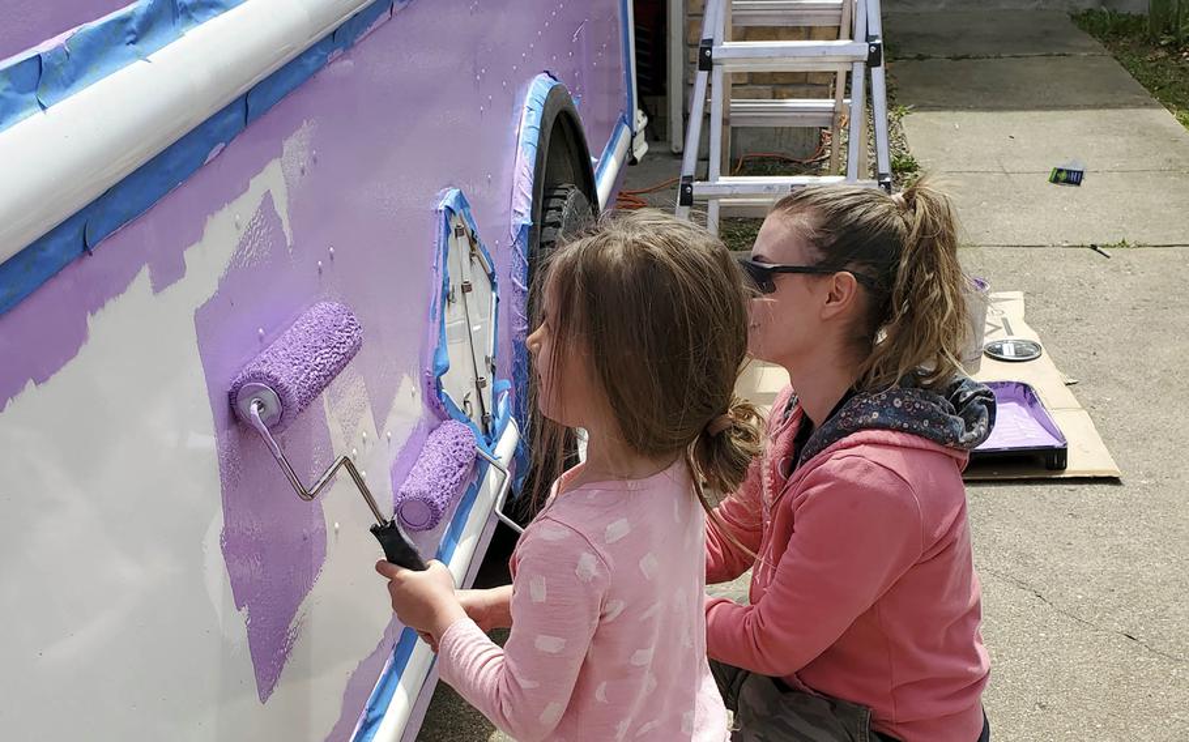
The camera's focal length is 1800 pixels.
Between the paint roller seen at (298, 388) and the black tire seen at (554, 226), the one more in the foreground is the paint roller.
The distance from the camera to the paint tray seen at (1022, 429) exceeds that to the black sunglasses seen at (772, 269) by 1.23 m.
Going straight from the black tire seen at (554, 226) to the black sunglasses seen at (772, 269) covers 0.84 m.
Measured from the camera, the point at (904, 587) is 1.99 m away.
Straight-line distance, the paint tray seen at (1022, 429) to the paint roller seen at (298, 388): 1.89 m.
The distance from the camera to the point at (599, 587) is 1.71 m.
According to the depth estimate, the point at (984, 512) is 3.13 m from the camera.
